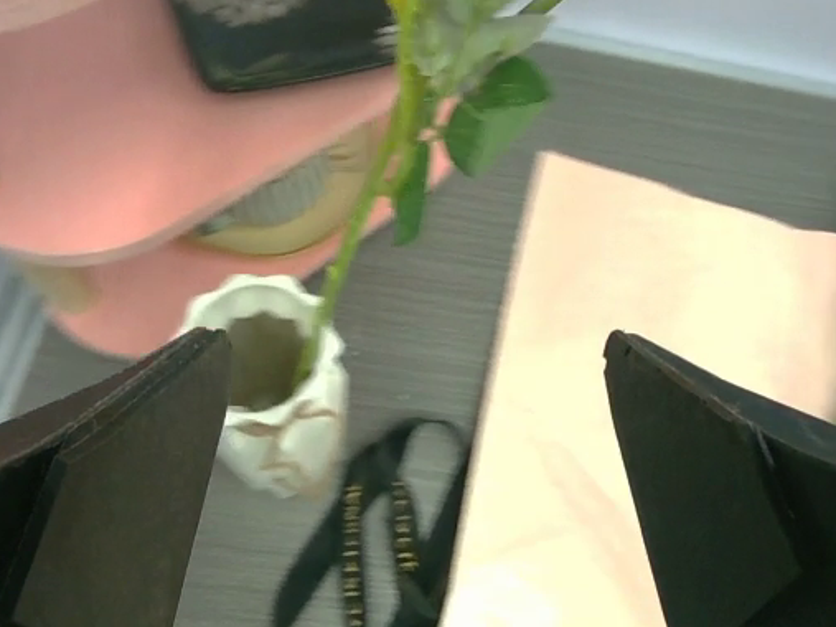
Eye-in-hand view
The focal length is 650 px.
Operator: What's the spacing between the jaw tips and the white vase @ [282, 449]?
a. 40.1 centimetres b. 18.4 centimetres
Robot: b
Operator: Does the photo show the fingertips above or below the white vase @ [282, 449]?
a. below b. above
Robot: b
